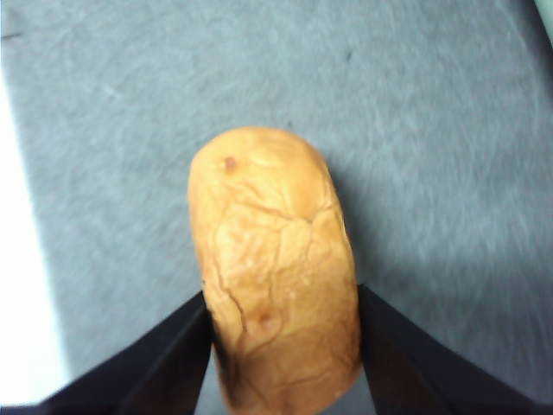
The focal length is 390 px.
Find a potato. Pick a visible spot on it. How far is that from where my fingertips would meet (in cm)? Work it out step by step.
Where the fingertips would meet: at (286, 299), depth ≈ 12.3 cm
Potato: at (274, 267), depth ≈ 10.2 cm
Forward = object depth - fingertip depth = 10.2 - 12.3 = -2.1 cm
Right of the fingertips ≈ -0.3 cm
Down from the fingertips ≈ -1.4 cm
Straight-line distance = sqrt(forward^2 + right^2 + down^2) = sqrt((-2.1)^2 + (-0.3)^2 + (-1.4)^2) = 2.5 cm
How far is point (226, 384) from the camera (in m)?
0.106
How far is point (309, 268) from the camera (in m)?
0.104
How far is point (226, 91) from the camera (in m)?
0.161
